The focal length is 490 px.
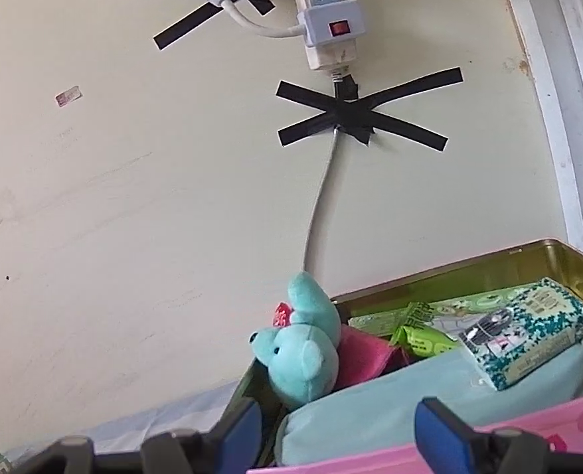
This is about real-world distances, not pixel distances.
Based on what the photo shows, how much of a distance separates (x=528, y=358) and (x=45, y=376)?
555 millimetres

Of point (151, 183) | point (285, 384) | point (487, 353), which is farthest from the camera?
point (151, 183)

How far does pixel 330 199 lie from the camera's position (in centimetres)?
56.1

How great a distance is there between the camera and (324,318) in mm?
410

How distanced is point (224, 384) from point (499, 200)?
407 millimetres

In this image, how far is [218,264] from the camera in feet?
1.836

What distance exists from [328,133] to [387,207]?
0.361ft

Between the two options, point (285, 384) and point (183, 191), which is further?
point (183, 191)

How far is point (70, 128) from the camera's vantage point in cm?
52.3

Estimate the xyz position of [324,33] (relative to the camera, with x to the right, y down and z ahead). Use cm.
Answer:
(2.9, -20.6, 47.0)

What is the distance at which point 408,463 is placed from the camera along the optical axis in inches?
8.51

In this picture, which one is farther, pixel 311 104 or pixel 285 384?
pixel 311 104

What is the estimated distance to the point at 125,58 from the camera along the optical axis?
20.37 inches

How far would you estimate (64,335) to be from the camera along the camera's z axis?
1.819ft

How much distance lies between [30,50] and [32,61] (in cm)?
1.5

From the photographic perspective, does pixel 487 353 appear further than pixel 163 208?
No

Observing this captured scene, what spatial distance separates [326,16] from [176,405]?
0.459m

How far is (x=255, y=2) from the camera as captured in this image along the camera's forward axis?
0.521 meters

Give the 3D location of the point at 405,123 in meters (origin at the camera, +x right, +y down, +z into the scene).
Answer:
(0.129, -0.133, 0.555)

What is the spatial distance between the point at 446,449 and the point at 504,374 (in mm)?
181

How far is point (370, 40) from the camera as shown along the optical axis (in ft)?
1.771

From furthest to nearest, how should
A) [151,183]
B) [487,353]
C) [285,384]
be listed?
[151,183] → [285,384] → [487,353]

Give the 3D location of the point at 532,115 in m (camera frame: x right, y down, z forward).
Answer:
(0.303, -0.163, 0.568)
